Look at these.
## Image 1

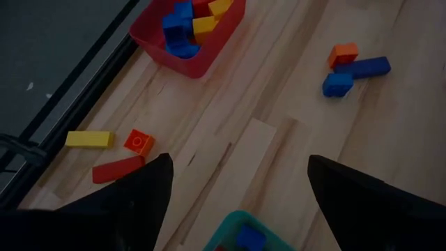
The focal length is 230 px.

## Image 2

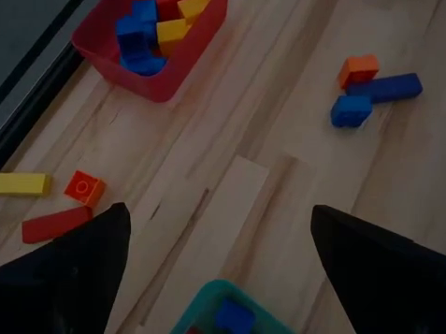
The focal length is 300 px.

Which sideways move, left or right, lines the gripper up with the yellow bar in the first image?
Left.
